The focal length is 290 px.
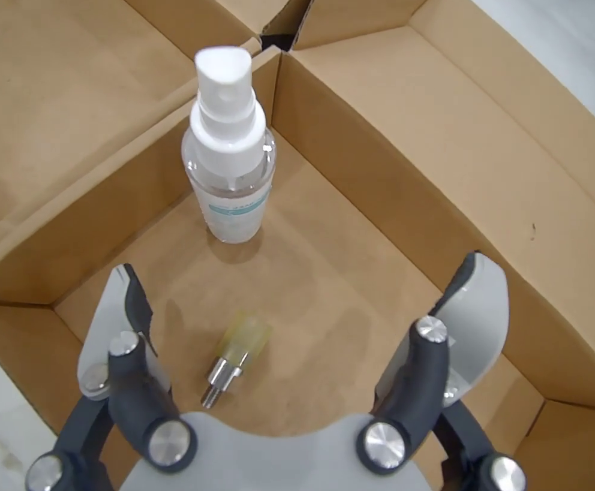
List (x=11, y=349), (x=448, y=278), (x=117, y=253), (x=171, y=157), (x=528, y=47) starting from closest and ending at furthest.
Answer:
(x=11, y=349), (x=171, y=157), (x=117, y=253), (x=448, y=278), (x=528, y=47)

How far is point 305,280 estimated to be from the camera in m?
0.206

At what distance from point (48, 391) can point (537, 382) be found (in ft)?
1.020

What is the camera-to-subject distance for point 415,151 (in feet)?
0.568

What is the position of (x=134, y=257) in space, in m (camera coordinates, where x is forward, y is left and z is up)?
(0.189, 0.113, -0.009)

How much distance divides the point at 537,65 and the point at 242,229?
13.47 inches

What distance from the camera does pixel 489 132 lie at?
9.52 inches

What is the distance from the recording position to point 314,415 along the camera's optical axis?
0.613ft

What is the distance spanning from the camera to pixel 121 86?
215mm

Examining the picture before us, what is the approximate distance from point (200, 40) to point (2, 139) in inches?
6.38

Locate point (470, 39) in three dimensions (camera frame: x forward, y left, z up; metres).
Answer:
(0.284, -0.175, 0.209)

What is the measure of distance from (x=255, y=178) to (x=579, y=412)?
0.267 m

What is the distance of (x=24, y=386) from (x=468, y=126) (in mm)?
317

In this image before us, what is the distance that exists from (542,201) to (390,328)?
0.517ft

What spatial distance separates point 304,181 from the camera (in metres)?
0.223

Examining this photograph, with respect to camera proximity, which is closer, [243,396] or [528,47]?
[243,396]

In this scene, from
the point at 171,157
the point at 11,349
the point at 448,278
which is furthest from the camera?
the point at 448,278

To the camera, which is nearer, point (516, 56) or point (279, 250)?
point (279, 250)

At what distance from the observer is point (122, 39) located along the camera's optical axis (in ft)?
0.737

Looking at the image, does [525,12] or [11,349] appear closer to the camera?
[11,349]

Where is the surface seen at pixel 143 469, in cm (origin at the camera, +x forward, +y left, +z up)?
(5.1, 3.0, -4.3)

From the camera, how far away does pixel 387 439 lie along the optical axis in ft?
0.186

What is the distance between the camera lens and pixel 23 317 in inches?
5.58
